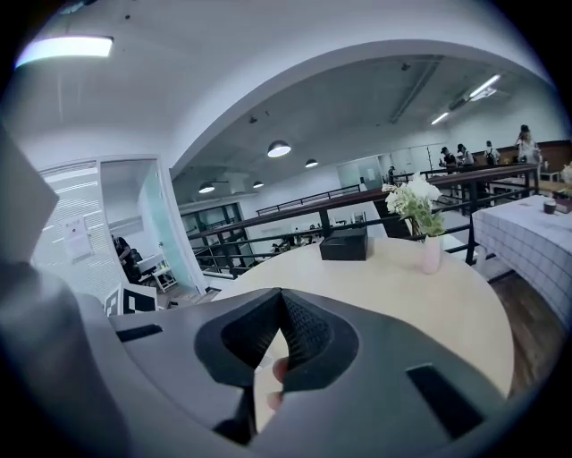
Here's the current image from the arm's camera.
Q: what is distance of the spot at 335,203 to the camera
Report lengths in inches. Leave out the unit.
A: 37.9
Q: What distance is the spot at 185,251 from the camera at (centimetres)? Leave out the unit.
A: 177.7
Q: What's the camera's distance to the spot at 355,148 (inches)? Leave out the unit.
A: 188.6
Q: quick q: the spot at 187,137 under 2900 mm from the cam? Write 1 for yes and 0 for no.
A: 1
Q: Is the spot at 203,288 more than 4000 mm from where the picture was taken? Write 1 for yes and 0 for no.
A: 0
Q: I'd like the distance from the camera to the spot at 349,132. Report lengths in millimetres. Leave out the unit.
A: 4429
